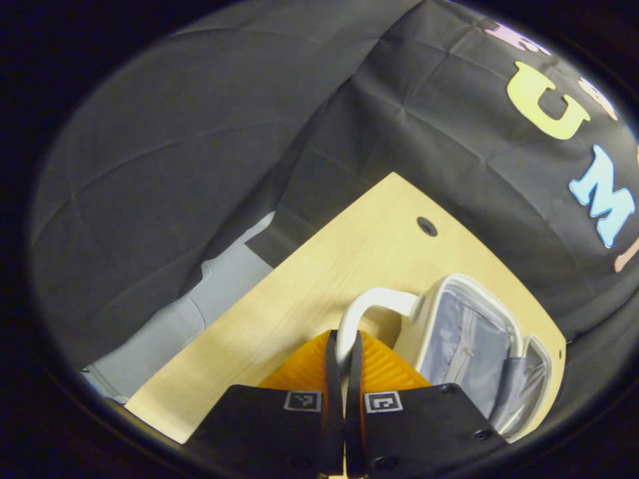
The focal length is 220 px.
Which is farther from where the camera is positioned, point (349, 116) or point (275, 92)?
point (349, 116)

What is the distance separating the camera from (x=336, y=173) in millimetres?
1079

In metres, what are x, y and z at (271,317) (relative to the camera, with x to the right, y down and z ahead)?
(-0.058, 0.101, 0.229)

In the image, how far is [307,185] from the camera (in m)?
1.238

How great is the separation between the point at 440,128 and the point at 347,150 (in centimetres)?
46.9

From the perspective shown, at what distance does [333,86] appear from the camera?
0.732 m

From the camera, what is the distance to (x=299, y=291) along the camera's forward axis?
265 millimetres

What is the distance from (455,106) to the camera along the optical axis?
54.4cm

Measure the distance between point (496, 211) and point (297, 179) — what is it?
1.089 meters

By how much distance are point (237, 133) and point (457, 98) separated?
824mm

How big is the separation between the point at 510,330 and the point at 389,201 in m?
0.448

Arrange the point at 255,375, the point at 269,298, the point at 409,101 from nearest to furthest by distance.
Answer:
the point at 255,375, the point at 269,298, the point at 409,101

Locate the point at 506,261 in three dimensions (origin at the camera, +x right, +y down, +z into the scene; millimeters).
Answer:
(818, 107, 670)

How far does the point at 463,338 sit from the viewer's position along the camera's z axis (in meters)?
0.222

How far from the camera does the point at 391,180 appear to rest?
0.608 meters

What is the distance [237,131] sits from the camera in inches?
22.71

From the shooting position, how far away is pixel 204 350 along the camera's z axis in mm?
174

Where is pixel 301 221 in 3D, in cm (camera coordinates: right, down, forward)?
(-12.1, -13.0, 138.6)

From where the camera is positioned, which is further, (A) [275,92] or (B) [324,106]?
(B) [324,106]

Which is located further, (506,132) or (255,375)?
(506,132)

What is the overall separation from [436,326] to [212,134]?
0.727 meters

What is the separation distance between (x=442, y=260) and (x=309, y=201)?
0.978 m

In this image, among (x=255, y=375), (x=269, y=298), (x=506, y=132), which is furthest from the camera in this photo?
(x=506, y=132)
